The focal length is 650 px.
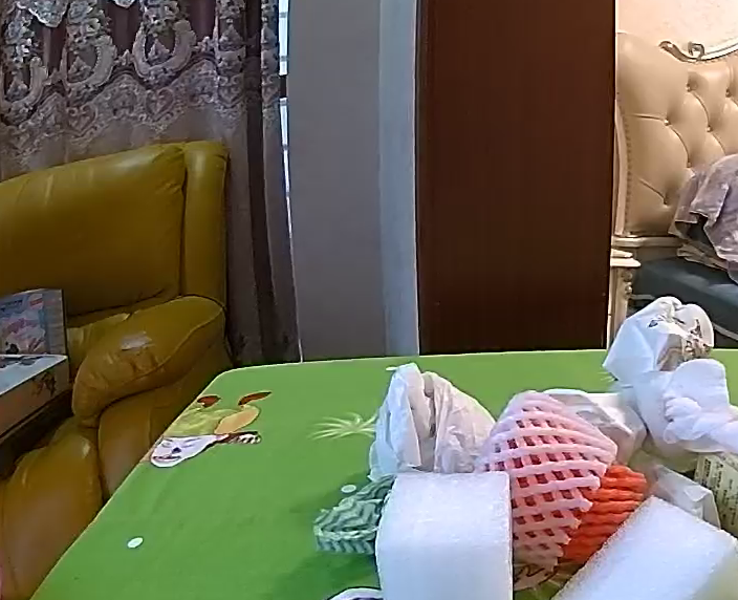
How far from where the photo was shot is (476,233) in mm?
881

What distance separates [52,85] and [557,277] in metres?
1.701

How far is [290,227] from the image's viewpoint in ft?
5.576

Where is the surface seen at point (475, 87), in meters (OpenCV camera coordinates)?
(0.129, -0.291, 0.841)

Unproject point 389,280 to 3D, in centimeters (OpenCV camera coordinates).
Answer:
(5.3, -5.1, 172.9)

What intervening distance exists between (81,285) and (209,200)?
0.391 metres

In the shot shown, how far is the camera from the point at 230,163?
5.951ft

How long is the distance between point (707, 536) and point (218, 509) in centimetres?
29.9

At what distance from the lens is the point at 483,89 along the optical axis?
33.10 inches

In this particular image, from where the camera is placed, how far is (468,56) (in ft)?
2.726

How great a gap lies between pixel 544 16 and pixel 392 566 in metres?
0.804

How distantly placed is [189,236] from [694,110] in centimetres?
161.2

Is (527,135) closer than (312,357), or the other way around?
(527,135)

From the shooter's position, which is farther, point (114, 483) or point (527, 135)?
point (114, 483)

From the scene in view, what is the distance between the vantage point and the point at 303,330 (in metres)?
1.757

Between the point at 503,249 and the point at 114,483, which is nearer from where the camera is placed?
the point at 503,249

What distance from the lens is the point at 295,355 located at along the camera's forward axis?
6.327ft

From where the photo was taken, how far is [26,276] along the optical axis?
5.053ft

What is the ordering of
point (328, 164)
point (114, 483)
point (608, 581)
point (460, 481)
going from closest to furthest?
1. point (608, 581)
2. point (460, 481)
3. point (114, 483)
4. point (328, 164)

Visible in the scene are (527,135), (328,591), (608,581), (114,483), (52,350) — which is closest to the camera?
(608,581)

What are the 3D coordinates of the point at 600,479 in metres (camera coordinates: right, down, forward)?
(0.105, 0.081, 0.274)

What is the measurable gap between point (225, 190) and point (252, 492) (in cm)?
144.1

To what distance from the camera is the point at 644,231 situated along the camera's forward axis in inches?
79.82
